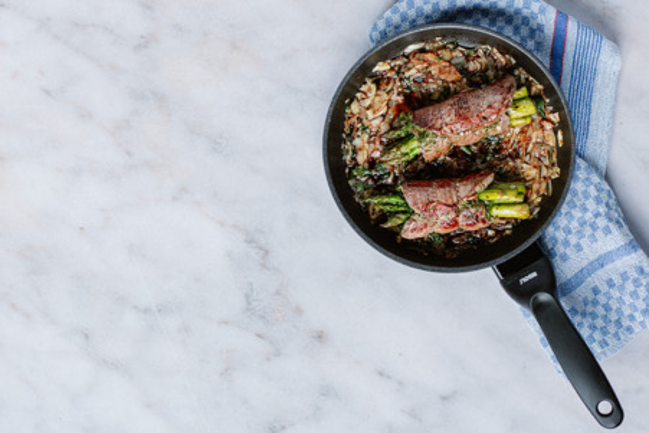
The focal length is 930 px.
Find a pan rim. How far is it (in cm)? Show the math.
Location: (455, 29)
Edges: (403, 32), (492, 265)
Span in the image = √((492 − 403)² + (265 − 32)²) = 249 px
Actual span ≈ 23.4 cm
Depth = focal length × actual span / span in the image = 930 × 23.4 / 249 = 87.4 cm
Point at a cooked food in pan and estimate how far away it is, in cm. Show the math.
Location: (449, 146)
Edges: (346, 137), (556, 154)
Span in the image = √((556 − 346)² + (154 − 137)²) = 211 px
Actual span ≈ 20.7 cm
Depth = focal length × actual span / span in the image = 930 × 20.7 / 211 = 91.2 cm
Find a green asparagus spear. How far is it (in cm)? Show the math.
Location: (510, 210)
Edges: (488, 210), (528, 212)
Span in the image = √((528 − 488)² + (212 − 210)²) = 40 px
Actual span ≈ 3.9 cm
Depth = focal length × actual span / span in the image = 930 × 3.9 / 40 = 90.7 cm
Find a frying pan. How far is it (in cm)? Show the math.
Location: (500, 253)
Edges: (376, 46), (618, 423)
Span in the image = √((618 − 376)² + (423 − 46)²) = 448 px
Actual span ≈ 43.5 cm
Depth = focal length × actual span / span in the image = 930 × 43.5 / 448 = 90.3 cm
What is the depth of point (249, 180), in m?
0.984
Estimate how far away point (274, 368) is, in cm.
101.0
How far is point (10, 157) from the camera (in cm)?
99.8
